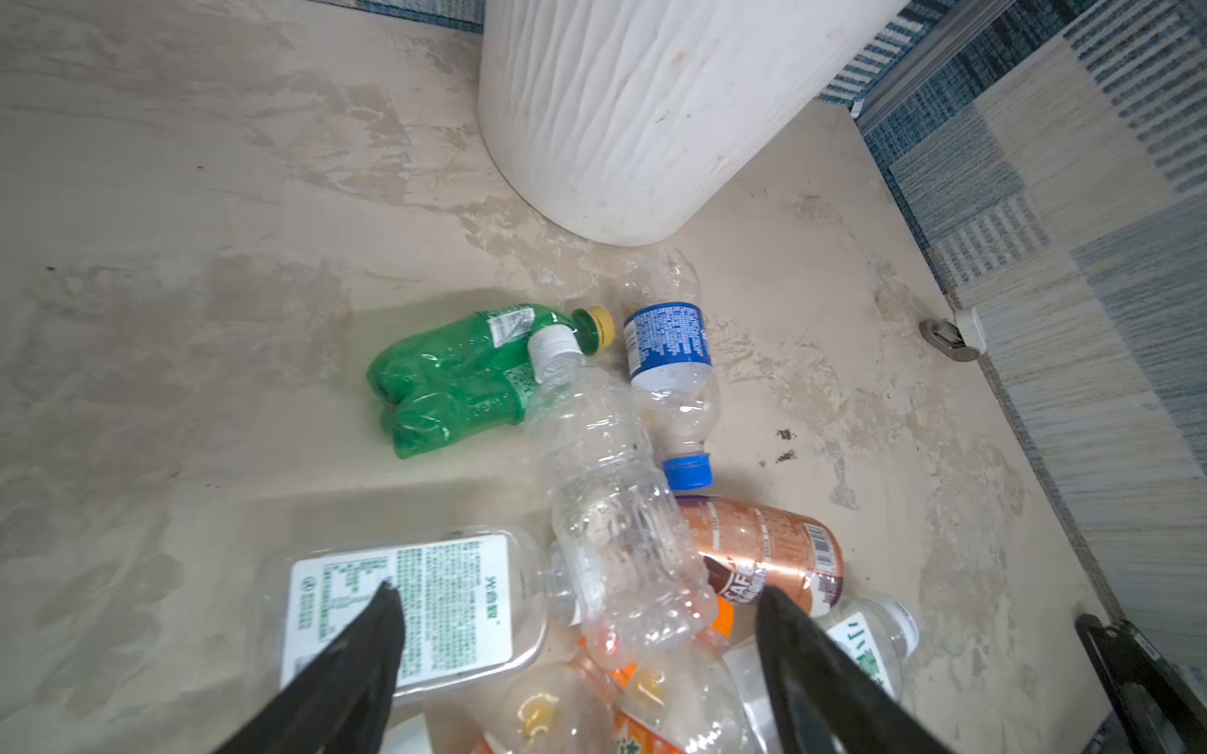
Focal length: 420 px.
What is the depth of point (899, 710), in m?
0.061
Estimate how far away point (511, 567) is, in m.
0.211
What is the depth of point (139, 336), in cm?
22.1
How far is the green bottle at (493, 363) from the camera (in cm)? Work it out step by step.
Physical span ≈ 6.5 cm
Edges: (477, 312), (512, 423)
Apparent span = √((512 - 477)² + (423 - 312)²) = 116 px
Distance from the camera = focal length × physical span / apparent span = 420 × 6.5 / 116 = 23.5 cm
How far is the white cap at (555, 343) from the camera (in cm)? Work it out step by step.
Physical span ≈ 3.0 cm
Edges: (531, 361), (572, 332)
Apparent span = √((572 - 531)² + (361 - 332)²) = 50 px
Distance from the camera = focal length × physical span / apparent span = 420 × 3.0 / 50 = 25.2 cm
